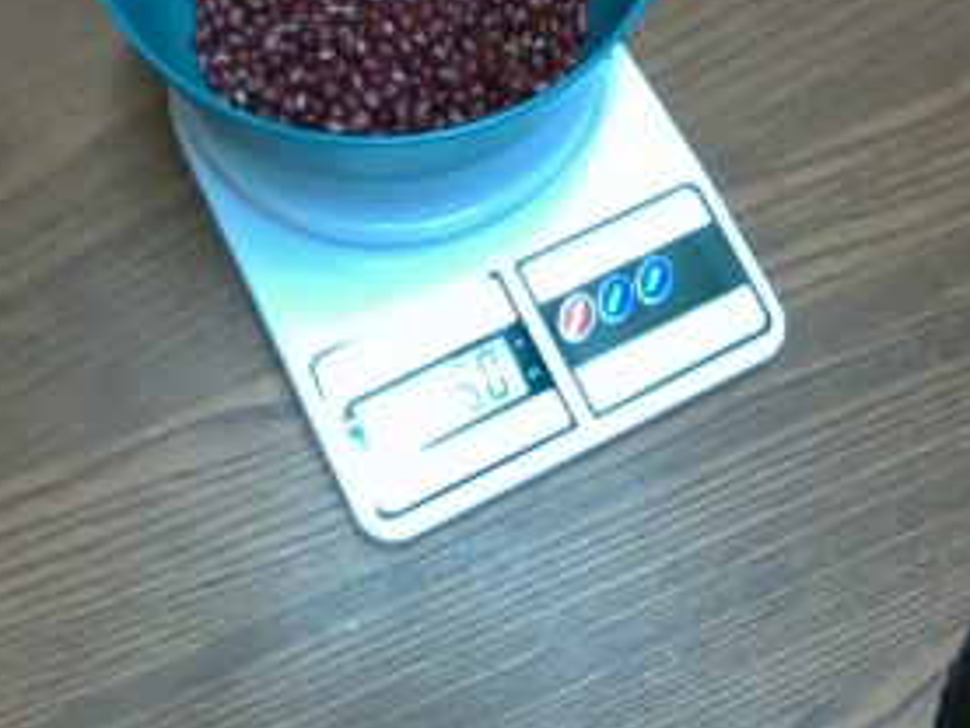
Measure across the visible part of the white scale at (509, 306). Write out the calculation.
Actual size ≈ 15.1 cm
Edges: (269, 328), (673, 126)
Size in the image = sqrt((673 - 269)^2 + (328 - 126)^2) = 452 px
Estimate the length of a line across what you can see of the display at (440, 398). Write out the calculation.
Actual size ≈ 5.1 cm
Edges: (367, 434), (515, 363)
Size in the image = sqrt((515 - 367)^2 + (434 - 363)^2) = 164 px
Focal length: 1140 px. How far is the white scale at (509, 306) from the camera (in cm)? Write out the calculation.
Depth = focal length * actual size / size in the image = 1140 * 15.1 / 452 = 38.1 cm
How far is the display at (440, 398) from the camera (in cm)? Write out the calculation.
Depth = focal length * actual size / size in the image = 1140 * 5.1 / 164 = 35.5 cm
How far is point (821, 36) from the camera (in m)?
0.425
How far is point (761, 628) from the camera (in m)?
0.348
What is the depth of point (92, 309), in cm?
38.6
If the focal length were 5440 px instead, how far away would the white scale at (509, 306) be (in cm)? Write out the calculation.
Depth = focal length * actual size / size in the image = 5440 * 15.1 / 452 = 181.7 cm
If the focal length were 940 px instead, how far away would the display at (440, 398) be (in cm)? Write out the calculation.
Depth = focal length * actual size / size in the image = 940 * 5.1 / 164 = 29.2 cm
